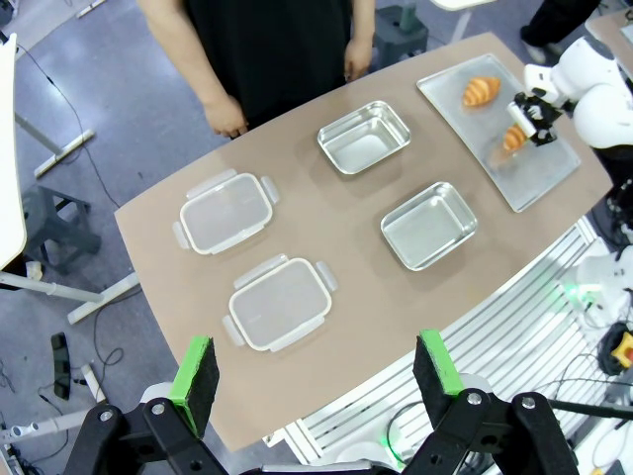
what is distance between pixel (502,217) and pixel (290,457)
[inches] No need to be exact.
52
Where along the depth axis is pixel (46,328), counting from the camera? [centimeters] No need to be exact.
156
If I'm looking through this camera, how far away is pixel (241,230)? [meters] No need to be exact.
0.74
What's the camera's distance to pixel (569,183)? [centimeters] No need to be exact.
77
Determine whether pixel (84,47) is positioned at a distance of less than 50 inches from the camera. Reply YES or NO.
NO
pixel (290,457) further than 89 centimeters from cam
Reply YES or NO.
YES
